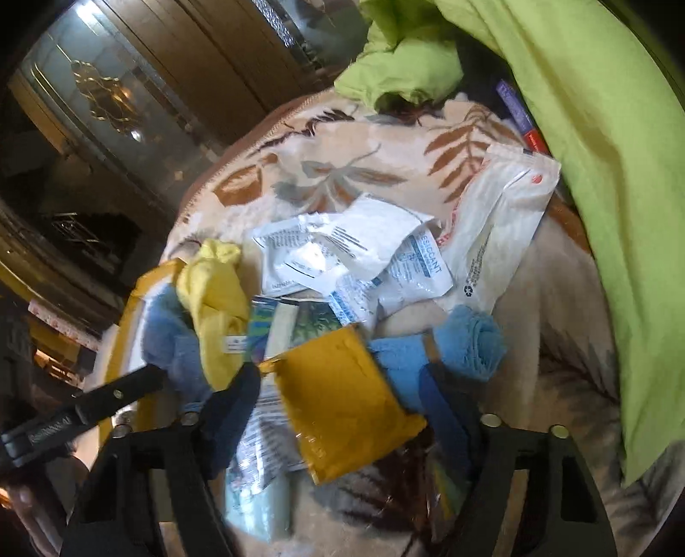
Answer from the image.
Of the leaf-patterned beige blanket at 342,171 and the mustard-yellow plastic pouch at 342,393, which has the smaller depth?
The mustard-yellow plastic pouch
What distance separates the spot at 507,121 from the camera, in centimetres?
17.6 centimetres
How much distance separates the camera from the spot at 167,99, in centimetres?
61.0 centimetres
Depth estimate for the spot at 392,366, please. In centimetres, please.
13.2 centimetres
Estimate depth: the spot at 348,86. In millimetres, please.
345 millimetres
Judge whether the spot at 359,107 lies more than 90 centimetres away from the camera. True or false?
False
